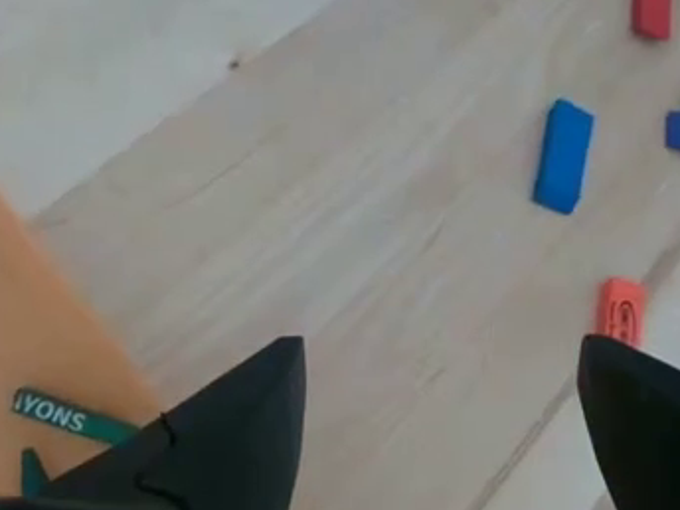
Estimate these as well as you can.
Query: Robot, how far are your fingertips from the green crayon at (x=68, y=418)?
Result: Around 14.4 centimeters
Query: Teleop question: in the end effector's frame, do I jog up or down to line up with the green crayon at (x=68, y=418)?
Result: Down
